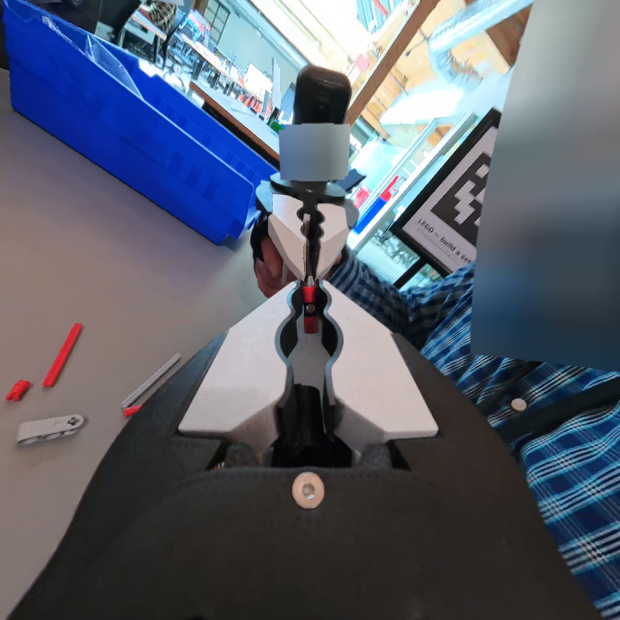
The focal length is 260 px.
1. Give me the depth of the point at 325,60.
About 4.687 meters.
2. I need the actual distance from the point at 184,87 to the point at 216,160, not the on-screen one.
About 5.665 meters.
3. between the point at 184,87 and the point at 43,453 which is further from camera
The point at 184,87.
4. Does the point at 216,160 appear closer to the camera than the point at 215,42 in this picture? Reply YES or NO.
YES.
